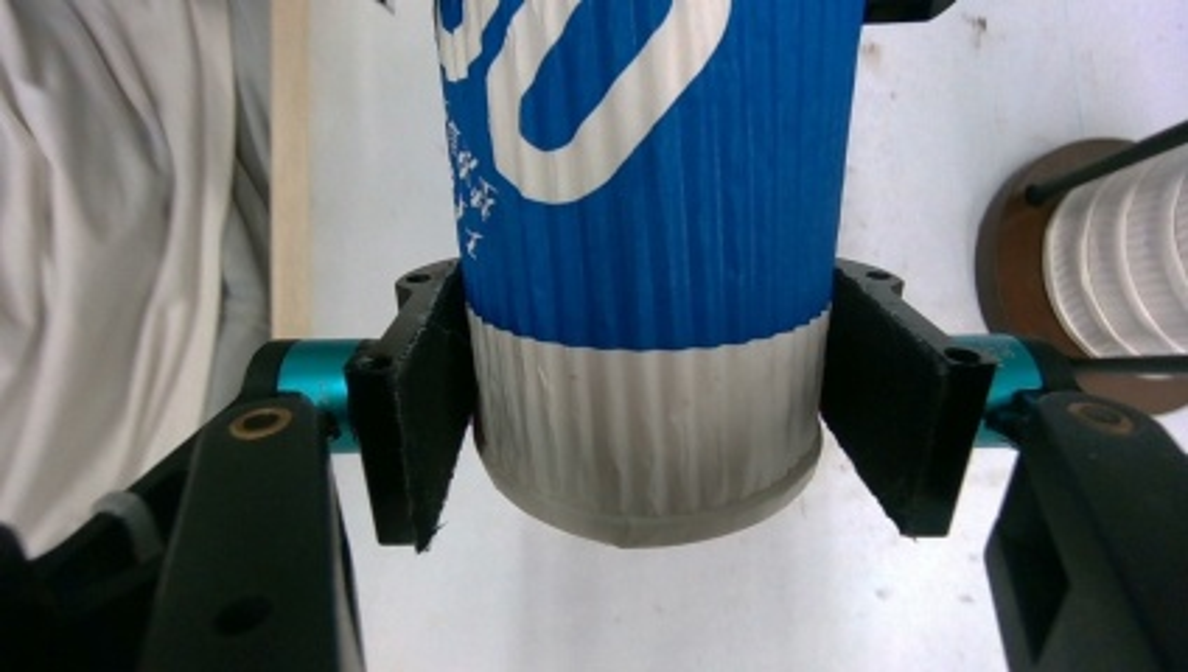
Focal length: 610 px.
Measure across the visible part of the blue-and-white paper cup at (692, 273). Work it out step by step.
True span: about 5.0 cm
Endpoints: (463, 273), (830, 273)
Apparent span = 830 - 463 = 367 px
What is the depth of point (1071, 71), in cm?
24.7
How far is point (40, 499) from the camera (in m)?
0.22
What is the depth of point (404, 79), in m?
0.21
